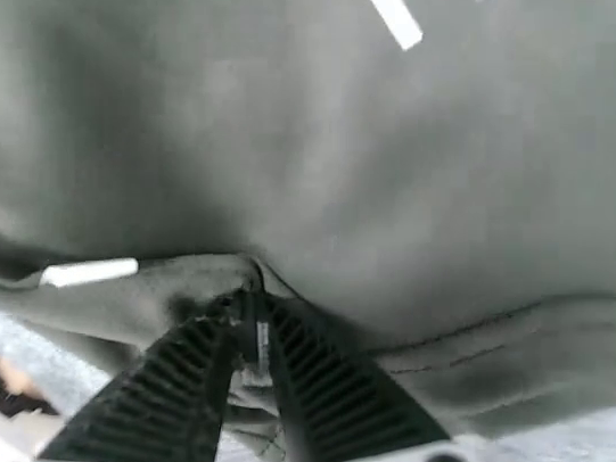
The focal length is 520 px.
Q: For this image, is the camera closer to the spot at pixel (322, 412) or not, when compared with the spot at pixel (481, 402)? True or false?
A: True
Q: Please tell me the depth of the spot at pixel (588, 258) as seen from the camera.
A: 106 millimeters
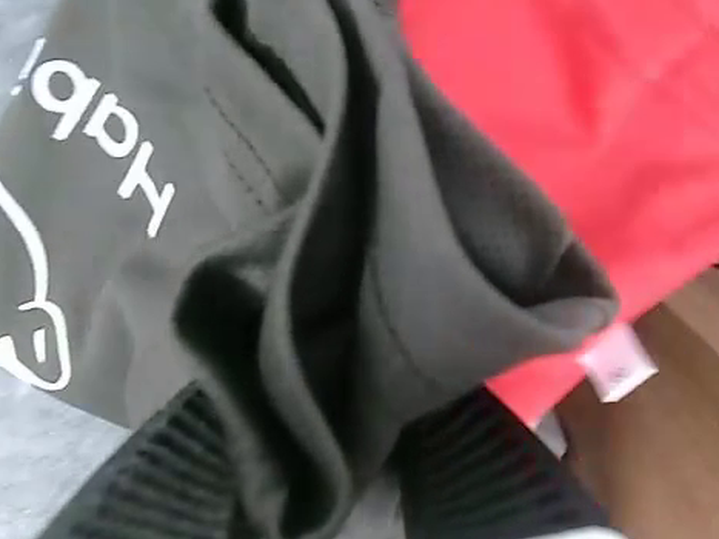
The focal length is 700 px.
Q: For this image, is the camera closer to the spot at pixel (188, 459) or not, when compared with the spot at pixel (573, 171)? True or false?
A: True
Q: Please tell me the depth of the spot at pixel (476, 484) as seen from the camera.
A: 93 millimeters
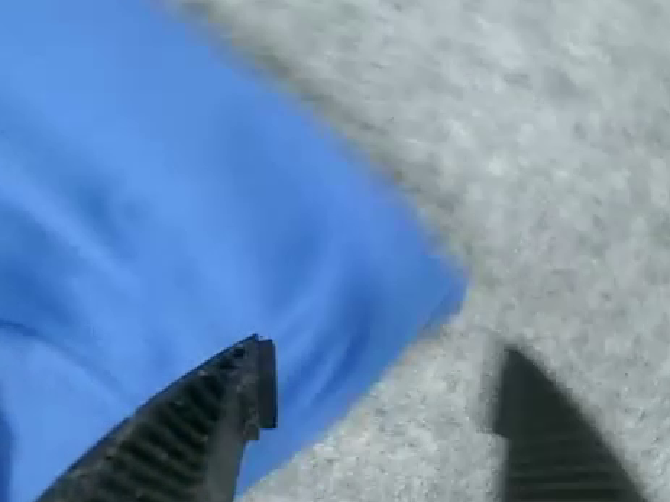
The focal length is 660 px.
Q: For this image, is the camera closer to the spot at pixel (552, 452) or not, when compared with the spot at pixel (358, 329)? True or false?
A: True
Q: Please tell me the depth of the spot at pixel (123, 352) as seen from the camera.
A: 170 millimeters
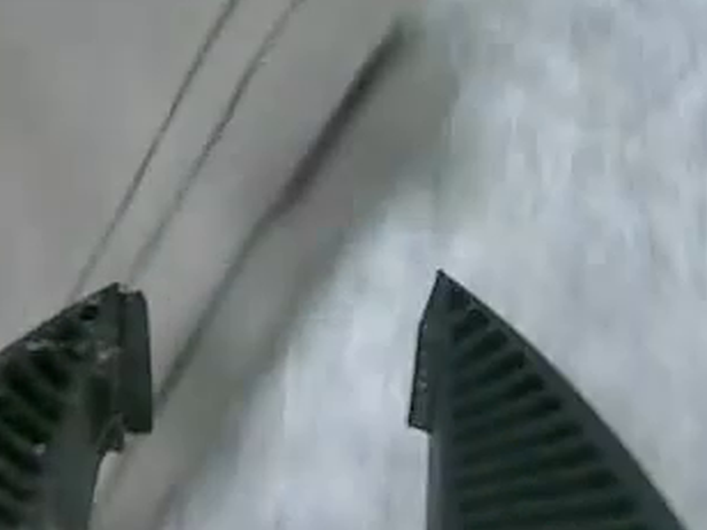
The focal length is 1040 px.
Q: For this image, is the camera closer to the spot at pixel (561, 306) or not, when compared with the spot at pixel (74, 99)? True or false?
A: False
Q: Please tell me the depth of the spot at pixel (24, 189) as seen from the camera.
A: 162 millimeters
